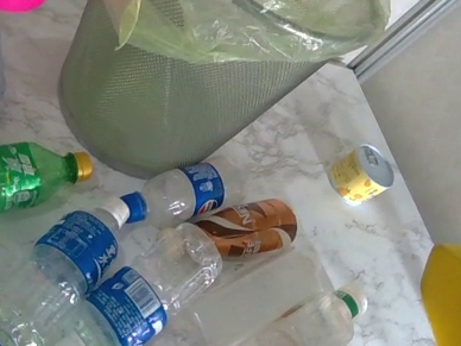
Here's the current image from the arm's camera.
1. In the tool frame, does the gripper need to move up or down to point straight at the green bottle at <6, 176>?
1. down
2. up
1
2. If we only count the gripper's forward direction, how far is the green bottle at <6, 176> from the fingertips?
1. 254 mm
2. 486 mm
1
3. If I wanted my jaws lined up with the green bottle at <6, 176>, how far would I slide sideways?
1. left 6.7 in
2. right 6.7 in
1
